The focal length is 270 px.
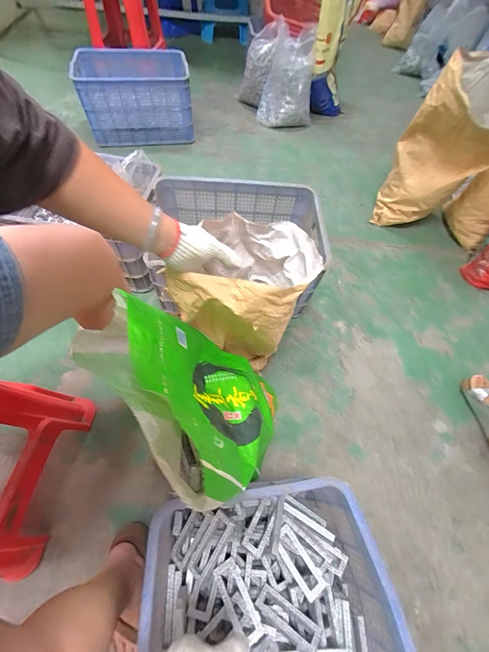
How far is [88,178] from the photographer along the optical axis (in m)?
0.333

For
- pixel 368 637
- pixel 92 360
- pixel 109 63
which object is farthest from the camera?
pixel 109 63

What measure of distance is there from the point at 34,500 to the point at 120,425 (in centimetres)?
24.6

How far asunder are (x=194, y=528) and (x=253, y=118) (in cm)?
196.3

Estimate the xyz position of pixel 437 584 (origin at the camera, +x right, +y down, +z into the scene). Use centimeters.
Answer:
(46.4, 62.1, 65.9)

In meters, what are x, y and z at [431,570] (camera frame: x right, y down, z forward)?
(0.456, 0.597, 0.670)

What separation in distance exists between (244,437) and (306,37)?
81.54 inches

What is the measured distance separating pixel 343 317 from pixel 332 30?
142.7cm

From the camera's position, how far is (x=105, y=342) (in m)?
0.497

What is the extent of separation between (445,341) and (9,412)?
4.126 feet

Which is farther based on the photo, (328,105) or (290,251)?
(328,105)

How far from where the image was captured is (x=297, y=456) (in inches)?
30.41

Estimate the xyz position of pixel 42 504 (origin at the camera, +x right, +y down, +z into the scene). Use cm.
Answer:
(-49.9, 44.1, 67.7)

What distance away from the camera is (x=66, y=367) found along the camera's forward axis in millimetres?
860

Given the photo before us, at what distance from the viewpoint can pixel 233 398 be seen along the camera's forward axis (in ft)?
1.879

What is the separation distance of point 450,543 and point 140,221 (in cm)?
101.3

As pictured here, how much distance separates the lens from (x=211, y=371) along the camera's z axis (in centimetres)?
59.4

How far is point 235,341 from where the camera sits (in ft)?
2.454

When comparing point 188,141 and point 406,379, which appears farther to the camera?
point 188,141

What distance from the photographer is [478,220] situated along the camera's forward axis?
3.708 ft

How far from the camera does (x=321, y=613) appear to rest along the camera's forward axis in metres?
0.503

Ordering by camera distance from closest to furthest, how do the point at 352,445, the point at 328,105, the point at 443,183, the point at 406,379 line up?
the point at 352,445, the point at 406,379, the point at 443,183, the point at 328,105

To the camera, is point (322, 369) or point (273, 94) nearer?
point (322, 369)
